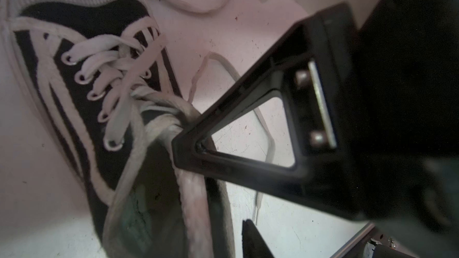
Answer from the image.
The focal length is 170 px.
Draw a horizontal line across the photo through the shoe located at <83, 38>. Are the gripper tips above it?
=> no
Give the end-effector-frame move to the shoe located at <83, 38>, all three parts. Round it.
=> 0.08 m to the left, 0.09 m up, 0.07 m forward
